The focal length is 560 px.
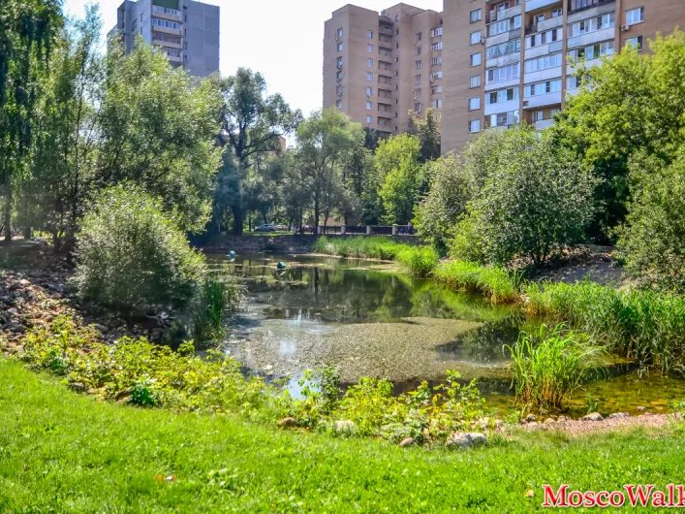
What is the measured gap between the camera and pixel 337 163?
63705 mm

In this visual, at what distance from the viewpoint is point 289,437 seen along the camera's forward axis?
6.95 metres

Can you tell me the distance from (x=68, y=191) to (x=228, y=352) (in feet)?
43.5

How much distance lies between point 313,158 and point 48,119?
4107 centimetres

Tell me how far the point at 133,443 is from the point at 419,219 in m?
38.8

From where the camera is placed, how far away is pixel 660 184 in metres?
18.2

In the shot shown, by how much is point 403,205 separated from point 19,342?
174 ft

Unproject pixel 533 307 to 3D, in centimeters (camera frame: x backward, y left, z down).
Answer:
(-2216, -762, 203)

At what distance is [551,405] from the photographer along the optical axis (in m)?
10.9

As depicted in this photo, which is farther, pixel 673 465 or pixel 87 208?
pixel 87 208

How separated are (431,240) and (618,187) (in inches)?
550

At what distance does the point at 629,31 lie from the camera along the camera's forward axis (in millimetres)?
46667

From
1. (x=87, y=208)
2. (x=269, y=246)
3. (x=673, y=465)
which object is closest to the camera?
(x=673, y=465)

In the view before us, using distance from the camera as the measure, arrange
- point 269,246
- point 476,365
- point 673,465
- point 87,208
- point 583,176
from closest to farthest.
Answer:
point 673,465, point 476,365, point 87,208, point 583,176, point 269,246

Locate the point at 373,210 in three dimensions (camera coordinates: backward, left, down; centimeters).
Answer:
(-6951, -387, -573)

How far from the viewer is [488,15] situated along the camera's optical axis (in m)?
61.0

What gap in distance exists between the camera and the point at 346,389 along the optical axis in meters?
11.9

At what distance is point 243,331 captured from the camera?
1859 cm

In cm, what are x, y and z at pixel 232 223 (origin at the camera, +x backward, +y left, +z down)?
(-7262, 1431, -433)

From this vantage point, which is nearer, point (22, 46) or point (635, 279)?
point (22, 46)

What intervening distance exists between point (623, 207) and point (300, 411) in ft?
92.1

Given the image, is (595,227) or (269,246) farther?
(269,246)

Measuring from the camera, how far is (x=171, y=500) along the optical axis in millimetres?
4944
